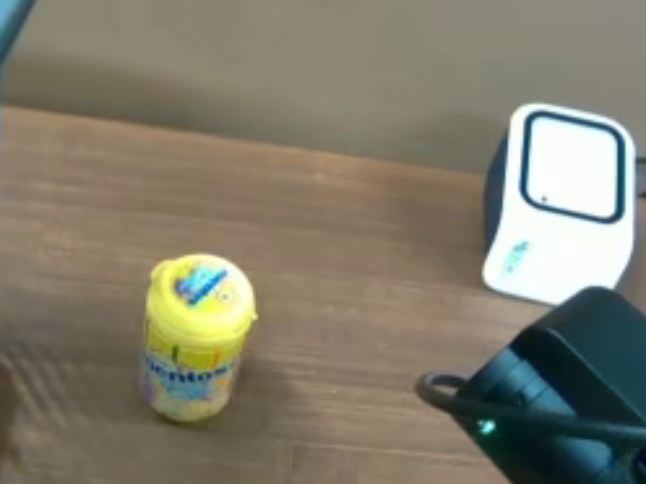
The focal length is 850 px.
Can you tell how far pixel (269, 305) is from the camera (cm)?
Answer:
56.6 centimetres
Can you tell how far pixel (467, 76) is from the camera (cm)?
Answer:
67.2 centimetres
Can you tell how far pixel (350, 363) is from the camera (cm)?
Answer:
54.6 centimetres
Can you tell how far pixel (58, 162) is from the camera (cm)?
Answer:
62.1 centimetres
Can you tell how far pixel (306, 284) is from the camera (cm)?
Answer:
58.5 centimetres
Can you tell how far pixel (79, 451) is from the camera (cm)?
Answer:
45.5 centimetres
